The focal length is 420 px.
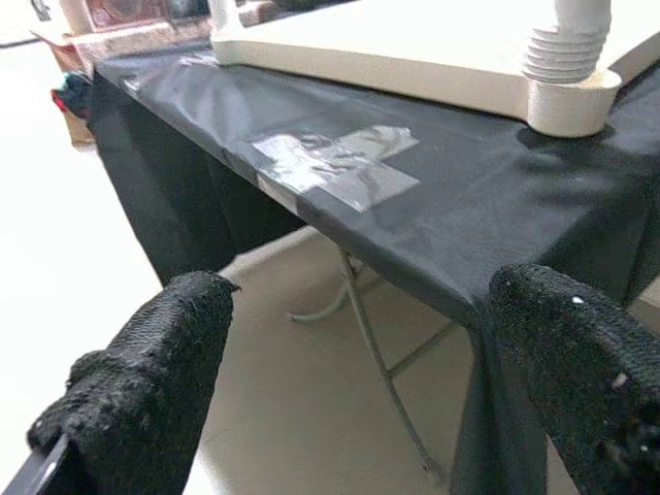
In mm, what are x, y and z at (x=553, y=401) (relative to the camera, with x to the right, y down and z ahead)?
(40, 28, 78)

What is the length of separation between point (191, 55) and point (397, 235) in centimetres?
58.6

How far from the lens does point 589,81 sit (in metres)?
0.278

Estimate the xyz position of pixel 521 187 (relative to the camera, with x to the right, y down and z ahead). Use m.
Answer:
(0.113, -0.039, 0.257)

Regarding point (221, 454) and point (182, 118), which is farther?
point (221, 454)

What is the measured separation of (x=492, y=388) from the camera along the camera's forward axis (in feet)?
0.624

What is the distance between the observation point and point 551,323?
78mm

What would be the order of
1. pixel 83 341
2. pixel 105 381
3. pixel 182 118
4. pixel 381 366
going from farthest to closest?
pixel 83 341
pixel 381 366
pixel 182 118
pixel 105 381

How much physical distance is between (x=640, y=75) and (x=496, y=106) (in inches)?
5.34

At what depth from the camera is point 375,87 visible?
44.8 centimetres

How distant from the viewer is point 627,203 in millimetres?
236

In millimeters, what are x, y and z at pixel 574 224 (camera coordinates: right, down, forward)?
(125, -14, 221)

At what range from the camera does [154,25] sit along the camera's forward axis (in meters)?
1.029

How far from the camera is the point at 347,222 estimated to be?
25.4 centimetres

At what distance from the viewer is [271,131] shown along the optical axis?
385mm

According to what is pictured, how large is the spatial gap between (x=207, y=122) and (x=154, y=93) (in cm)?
16.7

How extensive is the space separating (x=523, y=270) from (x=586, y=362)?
2.7 cm

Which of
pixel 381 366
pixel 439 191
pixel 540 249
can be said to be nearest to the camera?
pixel 540 249

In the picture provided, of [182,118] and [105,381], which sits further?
[182,118]

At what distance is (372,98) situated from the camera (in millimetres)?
428

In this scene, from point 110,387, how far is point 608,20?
0.314 meters

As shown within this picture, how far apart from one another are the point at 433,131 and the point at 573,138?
0.102m

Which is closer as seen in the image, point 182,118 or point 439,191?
point 439,191
